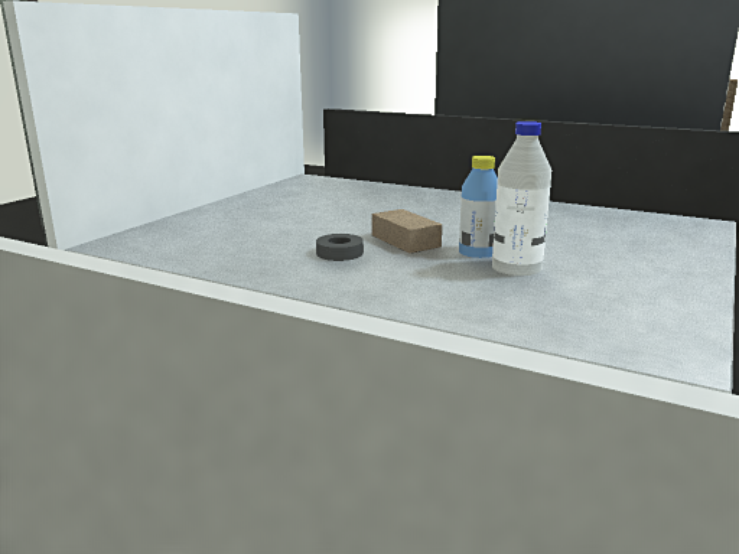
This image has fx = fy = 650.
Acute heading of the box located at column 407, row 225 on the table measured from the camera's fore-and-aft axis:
31 degrees
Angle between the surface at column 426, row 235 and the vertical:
1 degree
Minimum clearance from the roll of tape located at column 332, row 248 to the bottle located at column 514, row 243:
17.8 cm
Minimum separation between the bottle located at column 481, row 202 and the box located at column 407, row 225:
2.6 cm
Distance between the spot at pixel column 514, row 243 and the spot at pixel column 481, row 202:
8.3 cm
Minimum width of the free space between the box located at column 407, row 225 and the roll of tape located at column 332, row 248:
4.9 cm
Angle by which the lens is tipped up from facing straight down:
70 degrees
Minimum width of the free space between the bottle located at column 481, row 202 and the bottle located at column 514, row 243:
1.7 cm
